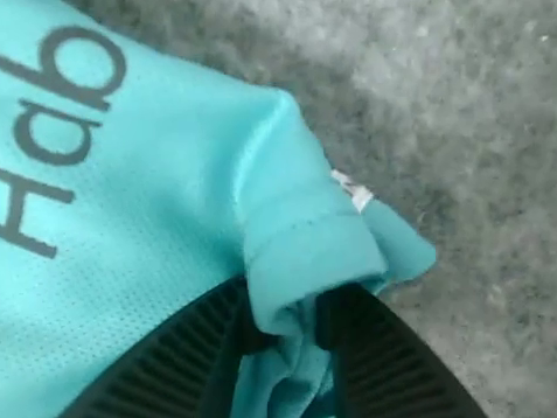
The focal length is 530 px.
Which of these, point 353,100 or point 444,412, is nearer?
point 444,412

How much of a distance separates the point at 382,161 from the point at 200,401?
0.058m

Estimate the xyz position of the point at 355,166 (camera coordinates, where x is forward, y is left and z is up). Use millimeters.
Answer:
(112, -16, 9)

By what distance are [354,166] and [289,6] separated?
0.035 meters

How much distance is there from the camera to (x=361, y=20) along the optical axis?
0.102 meters

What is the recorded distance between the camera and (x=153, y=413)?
0.279 feet

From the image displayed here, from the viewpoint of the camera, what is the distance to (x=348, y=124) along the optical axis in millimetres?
108

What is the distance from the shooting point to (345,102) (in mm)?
107

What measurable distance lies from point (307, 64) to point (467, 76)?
3.3 cm

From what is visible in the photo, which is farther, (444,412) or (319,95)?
(319,95)

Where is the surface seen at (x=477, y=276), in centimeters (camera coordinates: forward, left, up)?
(12.1, -4.6, -1.5)

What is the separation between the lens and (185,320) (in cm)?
10.4

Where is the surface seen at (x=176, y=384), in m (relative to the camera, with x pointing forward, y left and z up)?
(0.091, 0.017, -0.029)

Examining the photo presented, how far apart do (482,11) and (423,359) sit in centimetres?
6.7

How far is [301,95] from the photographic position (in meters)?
0.108

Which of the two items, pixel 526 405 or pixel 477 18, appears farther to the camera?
pixel 526 405

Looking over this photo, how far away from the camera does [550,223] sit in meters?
0.116

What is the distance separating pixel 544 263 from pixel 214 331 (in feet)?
0.247

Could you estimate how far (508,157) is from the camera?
111mm

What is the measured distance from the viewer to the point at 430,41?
10.3 centimetres
